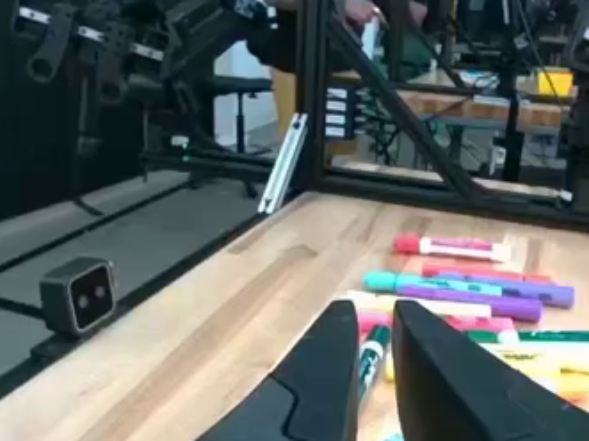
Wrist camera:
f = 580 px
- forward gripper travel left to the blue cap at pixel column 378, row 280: 382 mm.
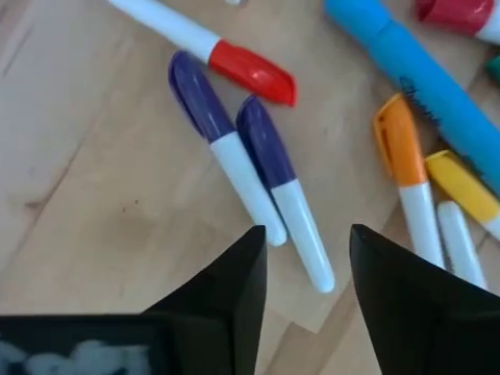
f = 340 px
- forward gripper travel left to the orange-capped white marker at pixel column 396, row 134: 41 mm.
